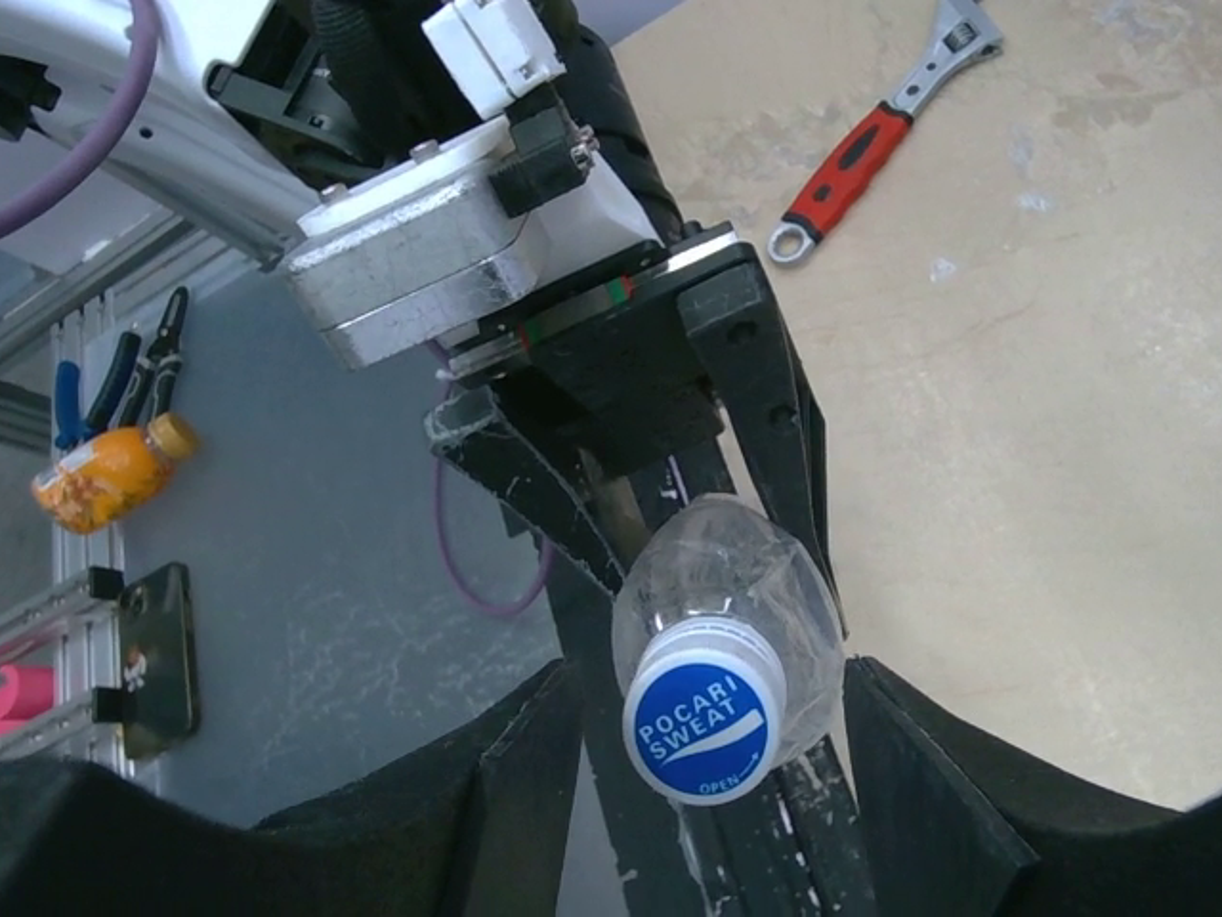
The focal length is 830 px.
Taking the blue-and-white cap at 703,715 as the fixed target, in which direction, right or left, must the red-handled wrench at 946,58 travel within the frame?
Left
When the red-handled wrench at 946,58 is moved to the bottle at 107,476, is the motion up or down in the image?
Down
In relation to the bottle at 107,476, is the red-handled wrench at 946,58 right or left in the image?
Right
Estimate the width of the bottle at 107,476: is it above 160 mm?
No
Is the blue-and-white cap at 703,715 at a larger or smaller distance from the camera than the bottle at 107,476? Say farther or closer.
Closer
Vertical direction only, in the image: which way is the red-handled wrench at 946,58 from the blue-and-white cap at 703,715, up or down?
Up
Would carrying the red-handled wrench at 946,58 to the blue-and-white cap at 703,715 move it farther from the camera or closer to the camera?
Closer
